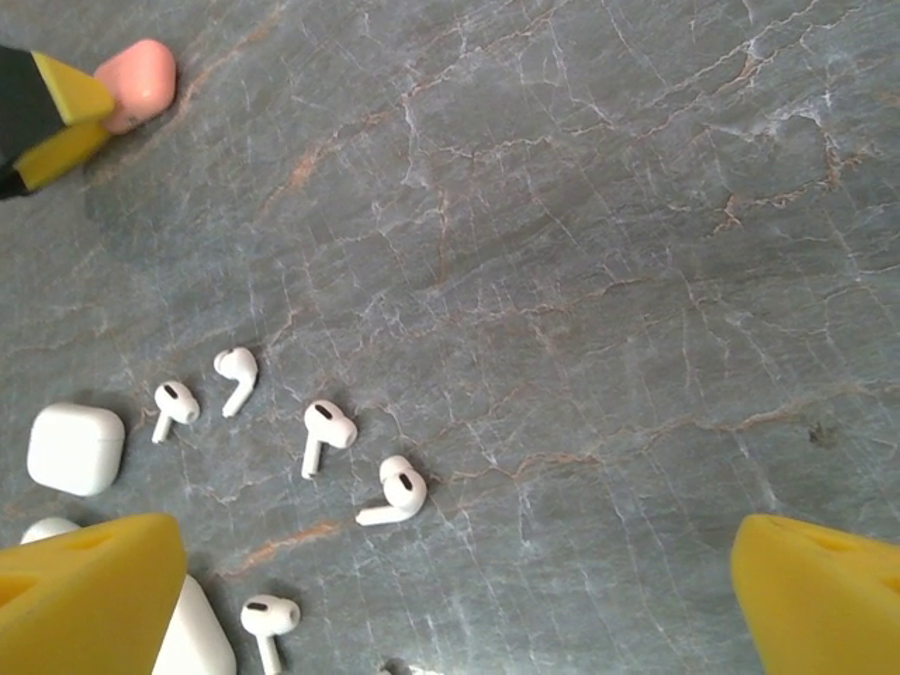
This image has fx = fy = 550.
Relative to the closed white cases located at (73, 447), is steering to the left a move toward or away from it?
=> toward
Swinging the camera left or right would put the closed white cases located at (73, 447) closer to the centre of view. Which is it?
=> left
